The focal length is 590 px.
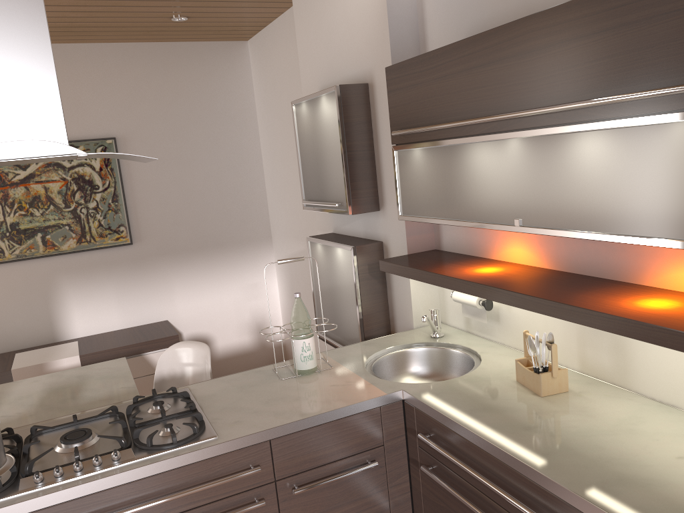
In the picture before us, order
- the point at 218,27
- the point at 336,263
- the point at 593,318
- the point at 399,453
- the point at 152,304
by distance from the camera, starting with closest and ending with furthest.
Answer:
1. the point at 593,318
2. the point at 399,453
3. the point at 336,263
4. the point at 218,27
5. the point at 152,304

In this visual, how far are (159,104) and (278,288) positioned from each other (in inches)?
68.6

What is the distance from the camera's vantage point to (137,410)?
211cm

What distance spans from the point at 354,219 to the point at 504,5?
1.35 metres

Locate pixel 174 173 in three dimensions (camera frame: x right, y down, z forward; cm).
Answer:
(-129, -64, 458)

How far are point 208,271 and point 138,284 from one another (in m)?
0.54

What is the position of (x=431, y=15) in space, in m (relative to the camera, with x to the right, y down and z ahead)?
(0.38, -1.01, 2.49)

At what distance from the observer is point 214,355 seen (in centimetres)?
487

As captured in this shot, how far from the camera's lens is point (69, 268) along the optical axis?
14.2 ft

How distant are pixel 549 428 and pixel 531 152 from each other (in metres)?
0.78

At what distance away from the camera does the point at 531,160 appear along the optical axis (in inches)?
65.9

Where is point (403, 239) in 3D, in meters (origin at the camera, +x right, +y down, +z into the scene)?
(0.28, -0.08, 2.70)

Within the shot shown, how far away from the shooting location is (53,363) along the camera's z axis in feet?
12.7

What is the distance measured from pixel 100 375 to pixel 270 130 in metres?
2.32

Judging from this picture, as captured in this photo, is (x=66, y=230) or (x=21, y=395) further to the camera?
(x=66, y=230)

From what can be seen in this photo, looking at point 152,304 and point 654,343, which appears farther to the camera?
point 152,304

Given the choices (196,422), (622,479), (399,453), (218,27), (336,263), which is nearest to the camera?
(622,479)

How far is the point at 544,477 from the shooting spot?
1457 millimetres

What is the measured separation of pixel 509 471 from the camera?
5.19 ft

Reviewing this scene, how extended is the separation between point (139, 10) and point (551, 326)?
2.96m

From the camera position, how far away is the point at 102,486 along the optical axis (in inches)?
65.7

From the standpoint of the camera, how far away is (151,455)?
5.77ft

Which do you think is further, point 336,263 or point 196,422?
point 336,263
